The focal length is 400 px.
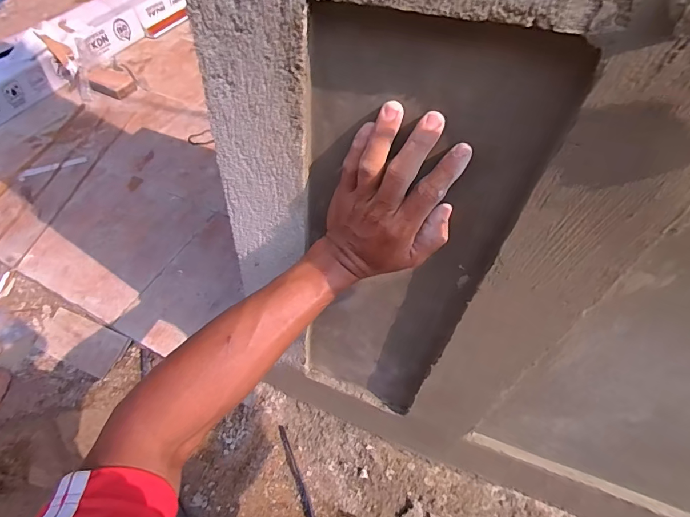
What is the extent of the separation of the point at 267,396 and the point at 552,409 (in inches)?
18.88

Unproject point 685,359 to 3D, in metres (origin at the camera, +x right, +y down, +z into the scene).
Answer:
(0.309, 0.093, 0.405)

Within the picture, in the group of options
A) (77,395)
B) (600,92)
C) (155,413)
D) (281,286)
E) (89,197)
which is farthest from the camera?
(89,197)

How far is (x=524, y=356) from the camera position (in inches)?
17.76

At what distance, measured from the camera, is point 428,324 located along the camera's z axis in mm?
492

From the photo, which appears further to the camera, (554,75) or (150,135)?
(150,135)

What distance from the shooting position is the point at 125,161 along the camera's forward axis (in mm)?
1120

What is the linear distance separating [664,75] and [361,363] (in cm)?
48.5

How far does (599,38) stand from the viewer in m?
0.229

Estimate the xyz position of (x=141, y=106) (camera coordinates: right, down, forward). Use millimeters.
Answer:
(-686, -511, 1285)

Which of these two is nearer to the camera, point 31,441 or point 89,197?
point 31,441

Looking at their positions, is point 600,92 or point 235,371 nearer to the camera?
point 600,92

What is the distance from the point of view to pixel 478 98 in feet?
0.937

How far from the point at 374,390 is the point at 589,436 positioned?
11.30 inches

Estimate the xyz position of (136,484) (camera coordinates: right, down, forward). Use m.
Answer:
(-0.148, 0.160, 0.270)

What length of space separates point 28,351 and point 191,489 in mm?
497

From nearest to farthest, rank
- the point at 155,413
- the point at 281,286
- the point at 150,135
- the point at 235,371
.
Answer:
the point at 155,413
the point at 235,371
the point at 281,286
the point at 150,135

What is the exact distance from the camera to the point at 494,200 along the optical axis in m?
0.343

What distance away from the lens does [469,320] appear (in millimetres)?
431

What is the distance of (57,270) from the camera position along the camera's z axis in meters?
0.890

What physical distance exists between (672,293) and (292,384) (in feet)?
1.986

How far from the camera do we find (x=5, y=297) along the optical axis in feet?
2.846

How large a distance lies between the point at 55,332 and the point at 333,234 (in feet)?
2.604
